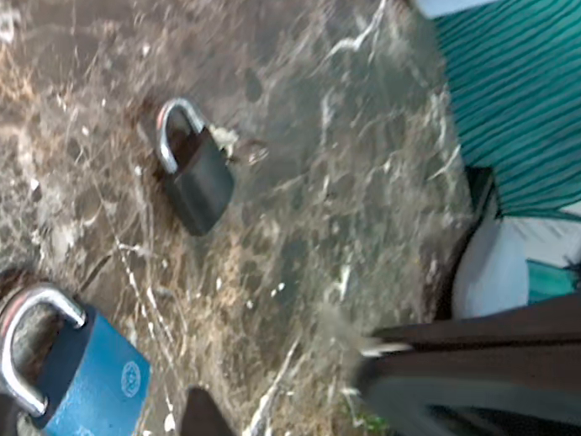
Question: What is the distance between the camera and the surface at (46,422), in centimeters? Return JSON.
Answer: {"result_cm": 16.6}

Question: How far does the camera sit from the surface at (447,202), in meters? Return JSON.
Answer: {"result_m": 0.551}

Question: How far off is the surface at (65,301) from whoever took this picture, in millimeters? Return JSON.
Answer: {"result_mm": 173}

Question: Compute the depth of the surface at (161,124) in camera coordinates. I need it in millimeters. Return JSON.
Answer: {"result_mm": 210}

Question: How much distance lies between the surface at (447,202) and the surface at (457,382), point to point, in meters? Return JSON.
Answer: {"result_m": 0.380}

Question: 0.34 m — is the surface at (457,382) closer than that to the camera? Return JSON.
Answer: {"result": true}

